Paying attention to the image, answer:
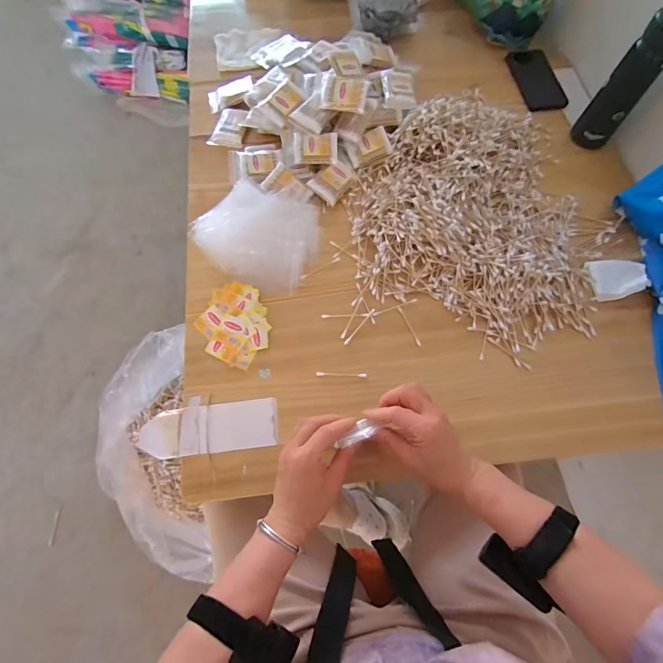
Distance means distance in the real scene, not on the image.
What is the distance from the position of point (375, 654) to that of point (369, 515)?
43.8cm

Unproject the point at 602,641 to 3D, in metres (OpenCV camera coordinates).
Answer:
(0.216, 0.247, 0.285)

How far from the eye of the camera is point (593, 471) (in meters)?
0.737

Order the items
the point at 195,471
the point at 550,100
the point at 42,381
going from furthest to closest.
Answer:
the point at 42,381, the point at 550,100, the point at 195,471

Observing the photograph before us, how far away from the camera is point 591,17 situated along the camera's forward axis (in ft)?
2.023

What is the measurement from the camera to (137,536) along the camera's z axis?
762 millimetres

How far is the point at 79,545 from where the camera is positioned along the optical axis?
96.9 centimetres

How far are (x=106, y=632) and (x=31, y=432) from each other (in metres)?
0.629

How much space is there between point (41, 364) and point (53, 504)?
46.4 centimetres

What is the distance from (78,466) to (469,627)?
40.92 inches

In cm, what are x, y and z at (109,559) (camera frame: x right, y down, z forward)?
(-58.2, 59.7, 93.7)

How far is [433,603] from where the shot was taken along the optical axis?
40.1 centimetres

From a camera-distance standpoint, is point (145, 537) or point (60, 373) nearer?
point (145, 537)

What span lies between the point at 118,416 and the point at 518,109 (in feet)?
3.416

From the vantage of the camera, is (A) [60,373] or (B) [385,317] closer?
(B) [385,317]

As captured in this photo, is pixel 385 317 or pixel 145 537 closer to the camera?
pixel 385 317

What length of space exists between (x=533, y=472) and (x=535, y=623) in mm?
584

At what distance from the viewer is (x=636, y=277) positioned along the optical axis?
504mm

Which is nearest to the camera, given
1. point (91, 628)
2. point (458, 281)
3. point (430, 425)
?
point (430, 425)

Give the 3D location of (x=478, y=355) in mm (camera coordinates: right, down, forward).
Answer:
(205, 34, 499)

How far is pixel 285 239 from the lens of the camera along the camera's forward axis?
0.550m

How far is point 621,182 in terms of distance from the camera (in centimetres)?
59.2

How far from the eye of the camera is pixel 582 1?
2.042 ft
